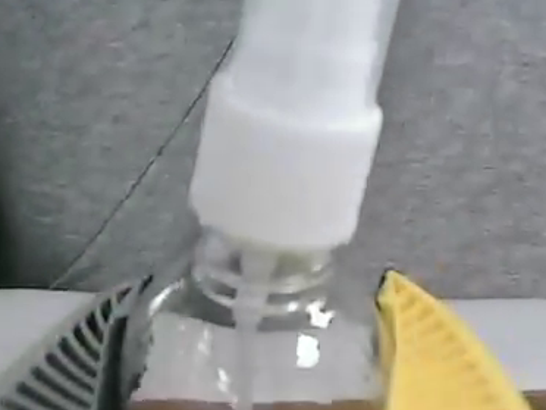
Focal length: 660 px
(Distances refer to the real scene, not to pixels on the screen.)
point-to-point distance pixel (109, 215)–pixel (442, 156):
4.9 in.
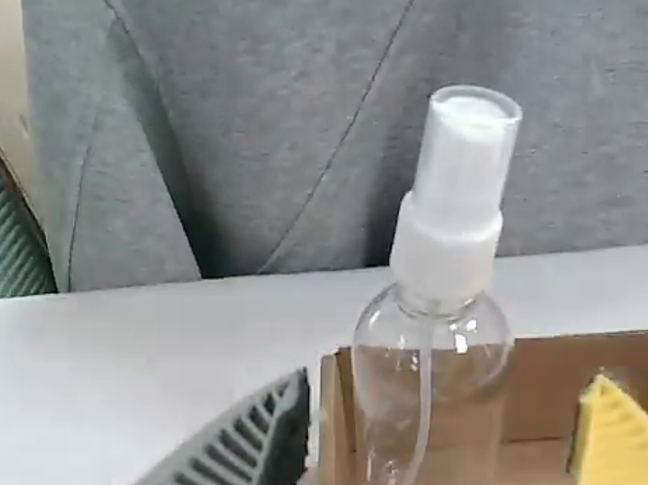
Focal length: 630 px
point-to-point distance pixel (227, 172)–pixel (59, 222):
3.3 in.
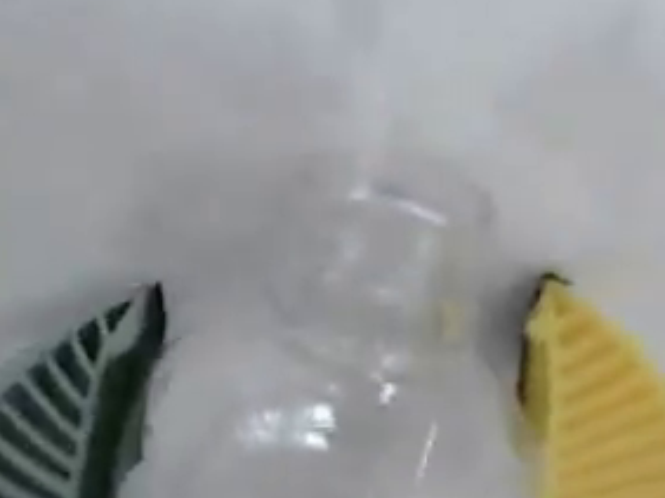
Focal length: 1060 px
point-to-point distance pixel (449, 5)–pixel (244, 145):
1.1 in.
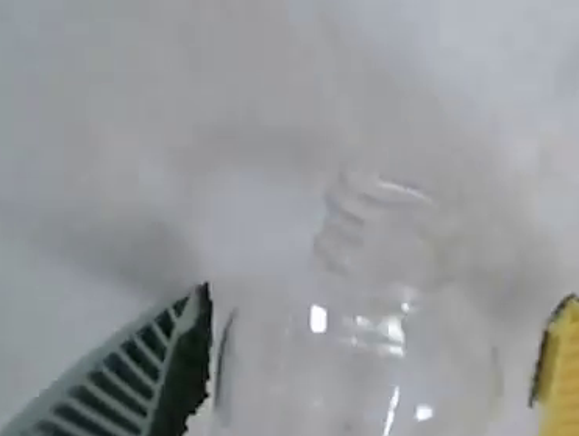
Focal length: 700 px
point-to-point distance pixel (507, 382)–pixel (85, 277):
3.1 in.
